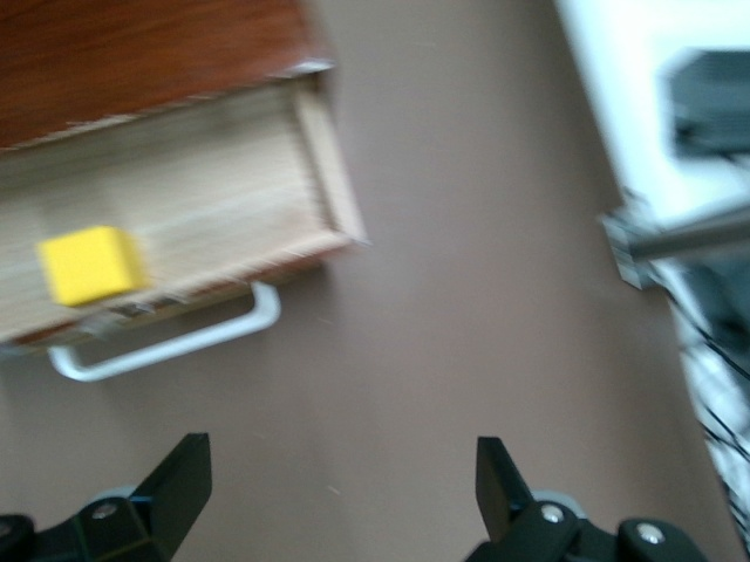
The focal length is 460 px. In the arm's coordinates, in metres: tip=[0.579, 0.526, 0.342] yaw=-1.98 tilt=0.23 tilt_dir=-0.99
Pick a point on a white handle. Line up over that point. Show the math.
White handle: pixel (266, 309)
Going straight down, the gripper lands at: (326, 359)
Error right in the image ≈ -0.051 m
Error up in the image ≈ 0.054 m
Image right, in the arm's axes = (cos(yaw), sin(yaw)) = (cos(-1.98), sin(-1.98)) = (-0.398, -0.917)
Image up, in the arm's axes = (-sin(yaw), cos(yaw)) = (0.917, -0.398)
Move = error right · image right + error up · image up = -0.051 · (-0.398, -0.917) + 0.054 · (0.917, -0.398) = (0.070, 0.025) m
New position = tip + move = (0.579, 0.526) + (0.070, 0.025) = (0.649, 0.551) m
Distance to move = √(0.070² + 0.025²) = 0.074 m
Lined up already (within 0.02 m)? 0.074 ≥ 0.02, so no
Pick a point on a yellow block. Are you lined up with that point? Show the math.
Yellow block: pixel (91, 264)
Going straight down, the gripper lands at: (326, 359)
Error right in the image ≈ -0.167 m
Error up in the image ≈ 0.087 m
Image right, in the arm's axes = (cos(yaw), sin(yaw)) = (cos(-1.98), sin(-1.98)) = (-0.398, -0.917)
Image up, in the arm's axes = (-sin(yaw), cos(yaw)) = (0.917, -0.398)
Move = error right · image right + error up · image up = -0.167 · (-0.398, -0.917) + 0.087 · (0.917, -0.398) = (0.146, 0.119) m
New position = tip + move = (0.579, 0.526) + (0.146, 0.119) = (0.725, 0.645) m
Distance to move = √(0.146² + 0.119²) = 0.188 m
Lined up (within 0.02 m)? 0.188 ≥ 0.02, so no
